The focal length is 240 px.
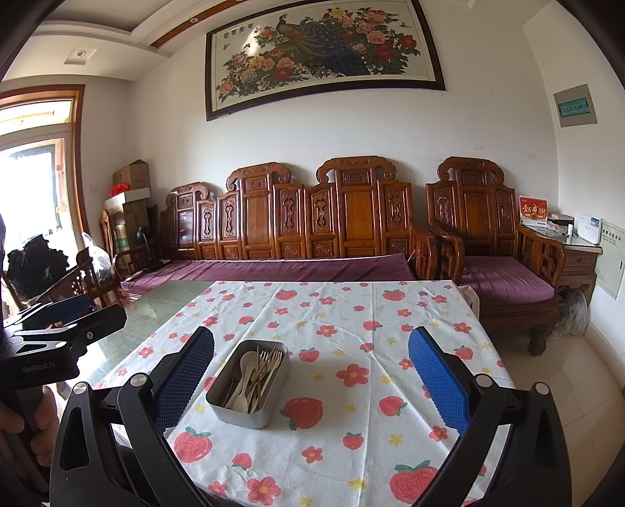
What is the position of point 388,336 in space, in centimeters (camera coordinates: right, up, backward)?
(19.9, -18.9, -57.7)

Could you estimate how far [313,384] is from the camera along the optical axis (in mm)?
457

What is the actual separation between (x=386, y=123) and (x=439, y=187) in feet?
1.750

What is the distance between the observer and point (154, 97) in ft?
5.214

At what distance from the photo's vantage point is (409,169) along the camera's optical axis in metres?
1.388

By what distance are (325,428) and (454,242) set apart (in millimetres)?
886

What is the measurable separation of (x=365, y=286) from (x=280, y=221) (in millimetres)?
932

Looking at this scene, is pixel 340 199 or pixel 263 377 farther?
pixel 340 199

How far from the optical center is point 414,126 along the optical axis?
50.44 inches

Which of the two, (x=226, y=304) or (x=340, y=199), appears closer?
(x=226, y=304)

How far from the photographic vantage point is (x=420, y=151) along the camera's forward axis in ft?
4.356

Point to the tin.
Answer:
[250, 410]

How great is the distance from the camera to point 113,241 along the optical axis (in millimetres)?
1520

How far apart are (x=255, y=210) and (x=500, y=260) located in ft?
5.518

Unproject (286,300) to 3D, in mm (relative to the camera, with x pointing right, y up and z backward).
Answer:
(-85, -130, -821)

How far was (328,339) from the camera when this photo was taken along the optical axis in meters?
0.604

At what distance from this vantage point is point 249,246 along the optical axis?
5.564 feet

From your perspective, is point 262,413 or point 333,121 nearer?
point 262,413
